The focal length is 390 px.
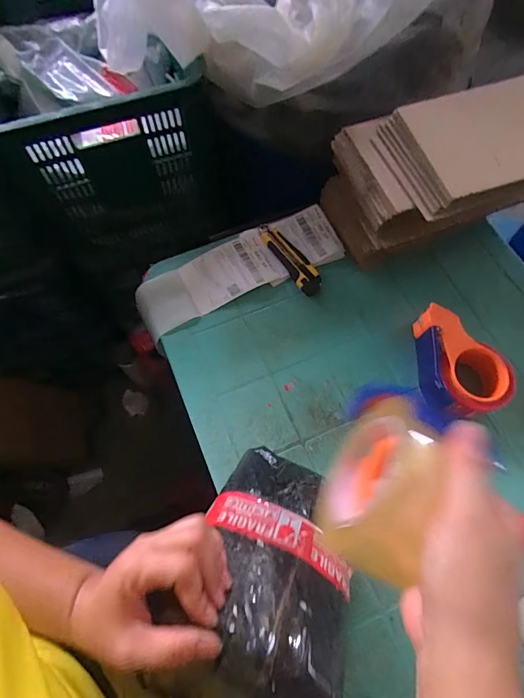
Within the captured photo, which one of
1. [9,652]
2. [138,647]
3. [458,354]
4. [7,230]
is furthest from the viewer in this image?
[7,230]

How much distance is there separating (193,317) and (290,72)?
1.226ft

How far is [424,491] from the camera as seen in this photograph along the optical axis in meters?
0.224

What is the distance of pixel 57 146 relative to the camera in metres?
0.612

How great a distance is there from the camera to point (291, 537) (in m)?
0.347

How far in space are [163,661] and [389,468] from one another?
0.636ft

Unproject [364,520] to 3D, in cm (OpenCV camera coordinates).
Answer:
(6.4, 10.7, 24.3)

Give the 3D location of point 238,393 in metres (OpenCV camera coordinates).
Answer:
(-0.035, 0.066, 0.574)

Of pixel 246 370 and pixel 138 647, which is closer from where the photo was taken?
pixel 138 647

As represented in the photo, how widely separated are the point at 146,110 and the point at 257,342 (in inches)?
15.65

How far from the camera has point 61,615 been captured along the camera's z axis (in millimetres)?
285

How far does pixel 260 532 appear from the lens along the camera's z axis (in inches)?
13.67

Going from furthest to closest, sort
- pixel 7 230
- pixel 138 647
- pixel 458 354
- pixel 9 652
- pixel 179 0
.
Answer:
1. pixel 7 230
2. pixel 179 0
3. pixel 458 354
4. pixel 138 647
5. pixel 9 652

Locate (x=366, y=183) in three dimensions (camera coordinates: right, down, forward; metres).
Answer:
(0.141, -0.224, 0.526)

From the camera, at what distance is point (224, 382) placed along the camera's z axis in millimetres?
581

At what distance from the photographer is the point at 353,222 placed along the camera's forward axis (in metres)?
0.614

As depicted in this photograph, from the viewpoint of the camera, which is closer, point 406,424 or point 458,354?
point 406,424

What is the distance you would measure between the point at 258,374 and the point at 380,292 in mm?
250

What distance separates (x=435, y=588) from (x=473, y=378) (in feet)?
1.369

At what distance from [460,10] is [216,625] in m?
0.779

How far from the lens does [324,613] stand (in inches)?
18.75

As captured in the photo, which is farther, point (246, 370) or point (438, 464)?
point (246, 370)

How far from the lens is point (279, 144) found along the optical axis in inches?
28.82
